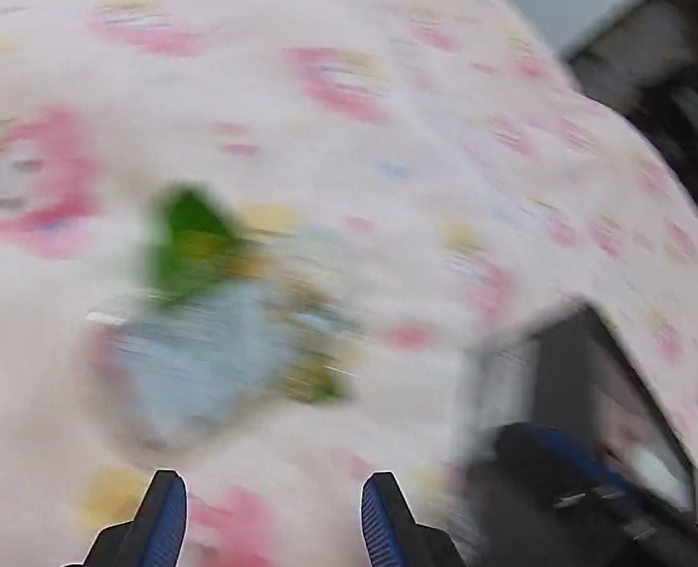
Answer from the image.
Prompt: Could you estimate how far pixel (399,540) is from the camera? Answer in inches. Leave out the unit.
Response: 3.4

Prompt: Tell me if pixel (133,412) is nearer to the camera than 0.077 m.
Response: Nope

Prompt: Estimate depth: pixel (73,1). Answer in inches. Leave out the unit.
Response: 10.7

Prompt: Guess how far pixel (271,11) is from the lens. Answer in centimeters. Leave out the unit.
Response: 39.1

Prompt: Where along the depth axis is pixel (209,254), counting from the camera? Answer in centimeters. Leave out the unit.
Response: 23.6

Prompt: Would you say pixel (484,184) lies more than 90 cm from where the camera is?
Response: Nope

